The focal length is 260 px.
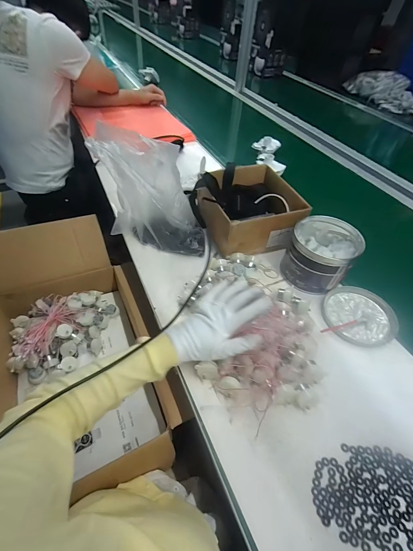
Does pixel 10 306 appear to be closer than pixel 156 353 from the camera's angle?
No

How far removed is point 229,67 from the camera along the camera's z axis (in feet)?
5.826

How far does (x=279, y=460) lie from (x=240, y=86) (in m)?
1.531

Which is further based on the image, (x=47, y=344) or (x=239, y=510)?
(x=47, y=344)

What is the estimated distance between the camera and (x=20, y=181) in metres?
0.903

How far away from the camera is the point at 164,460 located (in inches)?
17.54

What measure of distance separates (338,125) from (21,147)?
5.621 ft

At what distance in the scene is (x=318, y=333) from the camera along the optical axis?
0.462 m

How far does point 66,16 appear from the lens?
0.896m

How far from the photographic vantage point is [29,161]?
88.5cm

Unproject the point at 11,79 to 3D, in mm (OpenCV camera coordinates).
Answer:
(-579, -575, 779)

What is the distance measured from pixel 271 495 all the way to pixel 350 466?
4.67 inches

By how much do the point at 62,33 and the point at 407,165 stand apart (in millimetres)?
1367

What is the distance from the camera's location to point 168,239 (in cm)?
57.7

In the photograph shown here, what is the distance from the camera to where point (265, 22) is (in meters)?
1.409

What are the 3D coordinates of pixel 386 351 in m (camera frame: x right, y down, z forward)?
(0.313, 0.135, 0.458)

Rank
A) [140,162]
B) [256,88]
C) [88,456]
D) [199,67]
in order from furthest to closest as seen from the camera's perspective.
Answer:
[199,67] → [256,88] → [140,162] → [88,456]

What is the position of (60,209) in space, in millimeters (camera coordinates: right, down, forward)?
(-575, -253, 1005)

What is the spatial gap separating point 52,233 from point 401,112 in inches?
59.02

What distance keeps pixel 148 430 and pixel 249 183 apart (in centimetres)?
59.7

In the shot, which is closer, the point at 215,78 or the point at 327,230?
the point at 327,230

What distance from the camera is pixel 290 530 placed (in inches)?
11.60

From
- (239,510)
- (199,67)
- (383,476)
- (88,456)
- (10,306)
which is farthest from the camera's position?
(199,67)
